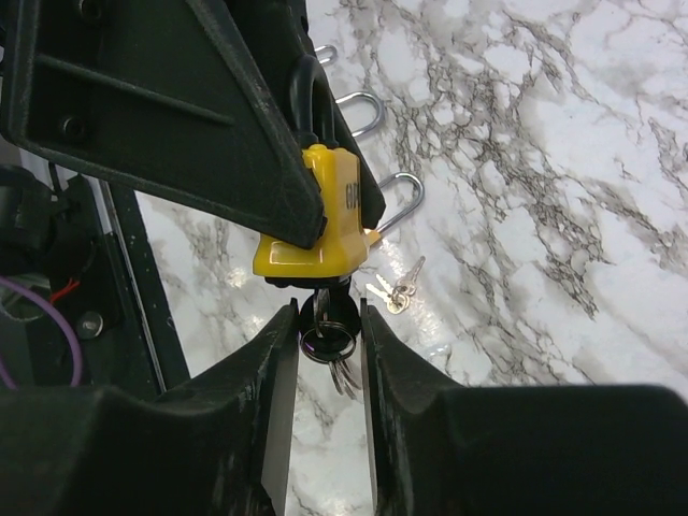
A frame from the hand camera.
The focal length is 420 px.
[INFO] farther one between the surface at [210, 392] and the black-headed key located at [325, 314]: the black-headed key located at [325, 314]
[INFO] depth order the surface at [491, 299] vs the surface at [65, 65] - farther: the surface at [491, 299]
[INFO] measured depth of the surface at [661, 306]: 377 mm
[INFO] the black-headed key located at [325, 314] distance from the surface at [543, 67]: 455 mm
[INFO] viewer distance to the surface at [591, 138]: 431 mm
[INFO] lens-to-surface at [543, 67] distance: 461 mm
